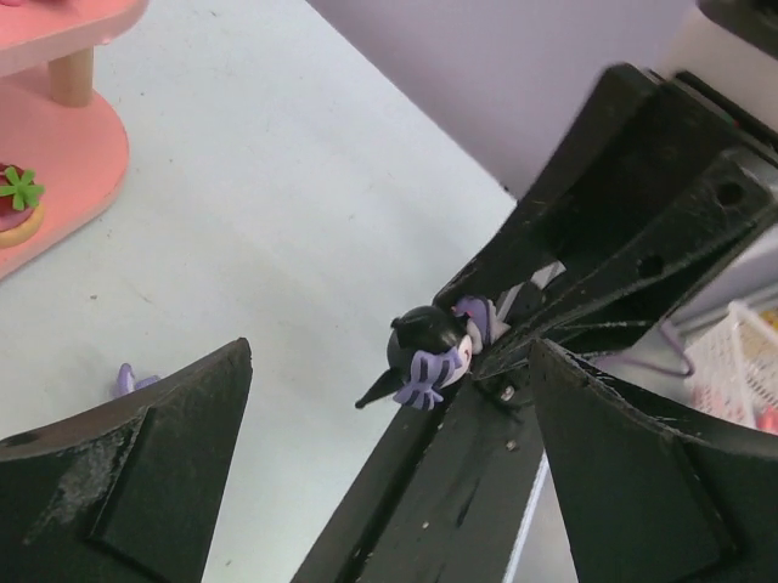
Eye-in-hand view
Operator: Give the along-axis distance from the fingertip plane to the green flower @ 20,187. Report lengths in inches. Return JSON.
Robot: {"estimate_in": 6.0}
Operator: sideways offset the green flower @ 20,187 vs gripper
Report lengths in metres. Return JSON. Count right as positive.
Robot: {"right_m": -0.225}
